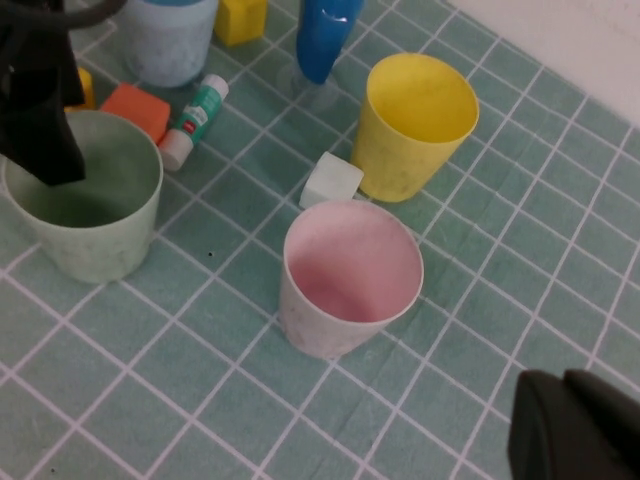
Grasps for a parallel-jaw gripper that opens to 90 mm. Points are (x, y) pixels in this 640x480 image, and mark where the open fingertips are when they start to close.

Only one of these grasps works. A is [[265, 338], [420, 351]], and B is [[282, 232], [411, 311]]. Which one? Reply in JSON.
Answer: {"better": "B", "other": "slips"}

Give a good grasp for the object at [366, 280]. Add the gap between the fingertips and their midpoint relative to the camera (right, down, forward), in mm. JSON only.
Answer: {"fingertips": [[277, 238], [407, 320]], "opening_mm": 90, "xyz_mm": [17, 18, 355]}

